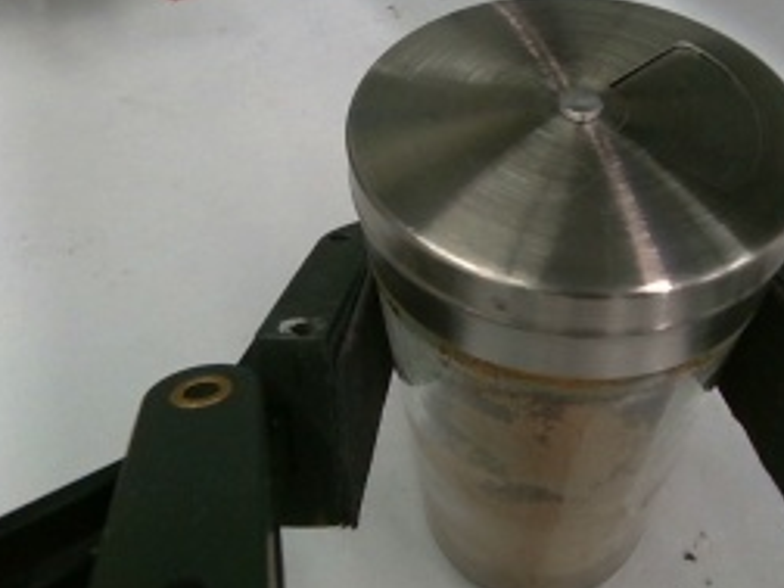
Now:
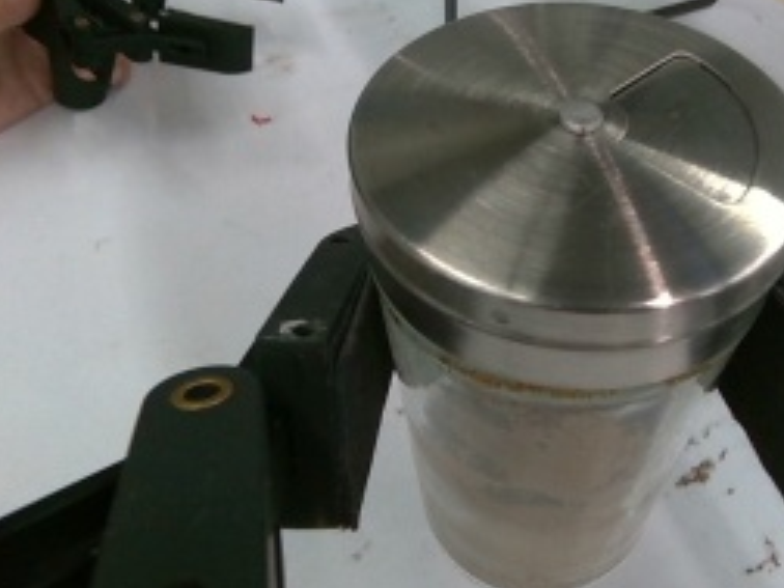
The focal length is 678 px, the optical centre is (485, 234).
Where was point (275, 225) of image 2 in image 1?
[188, 99]
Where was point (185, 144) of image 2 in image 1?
[80, 24]
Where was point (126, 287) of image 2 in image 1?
out of view
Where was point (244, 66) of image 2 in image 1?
out of view
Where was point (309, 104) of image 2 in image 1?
out of view
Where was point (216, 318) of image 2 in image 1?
[101, 205]
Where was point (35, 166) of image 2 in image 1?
out of view
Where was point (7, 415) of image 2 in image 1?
out of view
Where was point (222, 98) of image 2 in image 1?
out of view
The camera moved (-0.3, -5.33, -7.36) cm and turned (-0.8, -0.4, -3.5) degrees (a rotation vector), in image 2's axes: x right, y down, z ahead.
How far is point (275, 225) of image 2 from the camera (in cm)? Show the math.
Same point in image 1: (188, 99)
Lens distortion: small
With the camera's turn undone = (188, 99) rotated by (0.8, 0.4, 3.5) degrees = (202, 72)
Parallax in y = 72 - 225 = -153 px
Pixels from centre = 72 - 234 = -162 px
Depth = (focal length * move down - pixels from centre * move ahead) / parallax = (678 * (-5.33) - (-162) * (-7.36)) / (-153) = (-3613.74 - 1192.32) / (-153) = -4806.06 / (-153) = 31.4 cm
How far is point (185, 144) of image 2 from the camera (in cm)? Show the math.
Same point in image 1: (80, 24)
Lens distortion: small
With the camera's turn undone = (80, 24) rotated by (0.8, 0.4, 3.5) degrees = (98, -10)
Parallax in y = -10 - 144 = -154 px
Pixels from centre = -10 - 234 = -244 px
Depth = (focal length * move down - pixels from centre * move ahead) / parallax = (678 * (-5.33) - (-244) * (-7.36)) / (-154) = (-3613.74 - 1795.84) / (-154) = -5409.58 / (-154) = 35.1 cm
